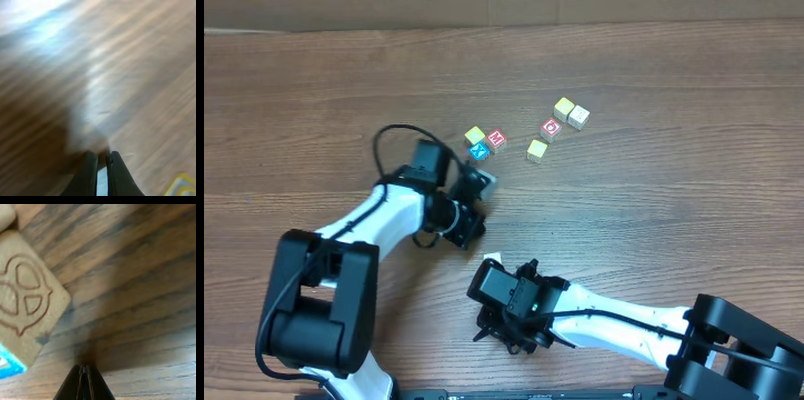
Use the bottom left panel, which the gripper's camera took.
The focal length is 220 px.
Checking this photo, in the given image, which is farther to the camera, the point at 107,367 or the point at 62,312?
the point at 107,367

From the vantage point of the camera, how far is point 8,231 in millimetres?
61

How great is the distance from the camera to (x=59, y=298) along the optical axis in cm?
6.7

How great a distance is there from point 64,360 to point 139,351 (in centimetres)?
3.6

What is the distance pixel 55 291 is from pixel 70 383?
32mm

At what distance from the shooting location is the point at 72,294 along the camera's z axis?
0.07 meters

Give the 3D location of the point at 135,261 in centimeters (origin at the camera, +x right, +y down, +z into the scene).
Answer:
(1.0, -1.1, 6.1)

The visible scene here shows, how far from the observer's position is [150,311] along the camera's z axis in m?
0.07

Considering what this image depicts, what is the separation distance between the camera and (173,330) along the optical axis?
7.1 cm

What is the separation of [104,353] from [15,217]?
59 mm

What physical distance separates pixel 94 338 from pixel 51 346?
2.2 centimetres

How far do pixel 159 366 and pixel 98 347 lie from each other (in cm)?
2.4

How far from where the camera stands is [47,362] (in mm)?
103

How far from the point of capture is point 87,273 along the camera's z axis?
0.07 m

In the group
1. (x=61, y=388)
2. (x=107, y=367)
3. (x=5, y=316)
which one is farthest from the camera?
(x=107, y=367)

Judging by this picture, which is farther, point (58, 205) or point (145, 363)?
point (145, 363)

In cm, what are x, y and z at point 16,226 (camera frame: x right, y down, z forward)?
(-2.5, -2.3, 6.3)

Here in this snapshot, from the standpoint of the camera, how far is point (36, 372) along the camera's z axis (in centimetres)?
11.1

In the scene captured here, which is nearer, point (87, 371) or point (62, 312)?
point (62, 312)

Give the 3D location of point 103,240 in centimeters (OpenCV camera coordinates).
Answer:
(0.1, -1.7, 5.9)

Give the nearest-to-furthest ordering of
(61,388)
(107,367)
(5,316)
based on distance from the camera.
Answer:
(5,316) → (61,388) → (107,367)

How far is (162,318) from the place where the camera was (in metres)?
0.07

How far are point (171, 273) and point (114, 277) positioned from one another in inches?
0.62
